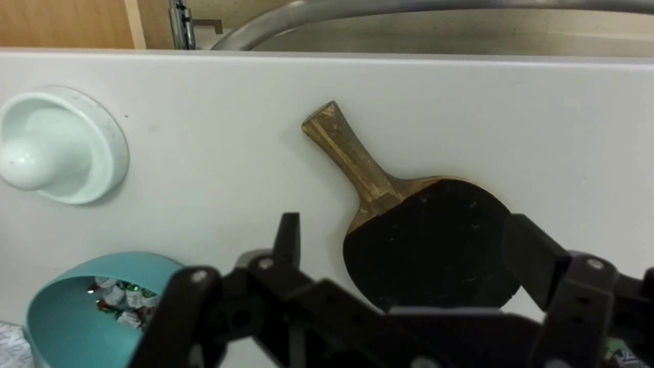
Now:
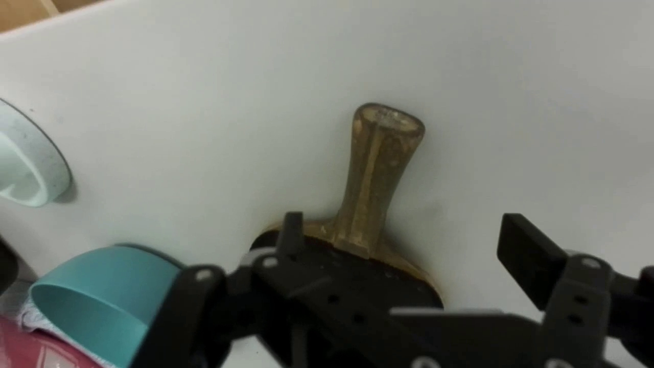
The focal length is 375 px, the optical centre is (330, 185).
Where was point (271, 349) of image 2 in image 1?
on the gripper
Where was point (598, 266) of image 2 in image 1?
on the gripper
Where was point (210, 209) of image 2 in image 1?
[268, 216]
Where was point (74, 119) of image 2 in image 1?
[176, 129]
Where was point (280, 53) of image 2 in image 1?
[386, 111]
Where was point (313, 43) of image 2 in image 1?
[409, 109]
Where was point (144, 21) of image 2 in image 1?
[298, 74]
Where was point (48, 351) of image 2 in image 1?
out of view
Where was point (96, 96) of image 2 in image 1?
[215, 114]
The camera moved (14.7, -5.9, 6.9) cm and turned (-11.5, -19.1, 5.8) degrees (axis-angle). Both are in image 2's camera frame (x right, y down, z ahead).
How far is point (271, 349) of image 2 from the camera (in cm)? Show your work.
Match in image 1: it moves with the camera, so can't triangulate
Depth ≈ 11.1 cm
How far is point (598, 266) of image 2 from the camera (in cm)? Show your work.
Match in image 1: it moves with the camera, so can't triangulate
Depth ≈ 11.4 cm
